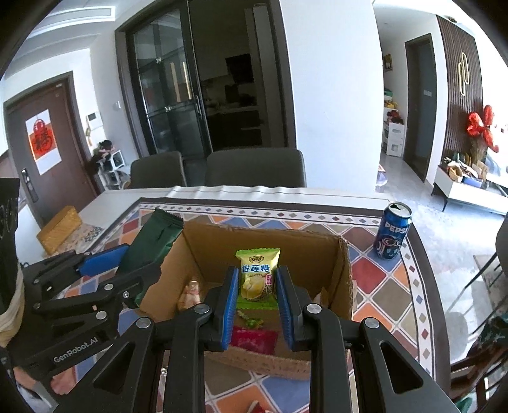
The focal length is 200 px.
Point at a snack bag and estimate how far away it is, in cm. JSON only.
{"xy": [258, 264], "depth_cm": 11.7}
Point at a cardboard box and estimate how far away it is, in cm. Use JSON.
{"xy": [316, 260], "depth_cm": 23.8}
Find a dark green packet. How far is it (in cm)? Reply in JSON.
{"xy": [152, 244], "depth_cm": 15.0}
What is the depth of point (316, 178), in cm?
135.1
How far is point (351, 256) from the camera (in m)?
0.364
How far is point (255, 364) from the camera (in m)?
0.145
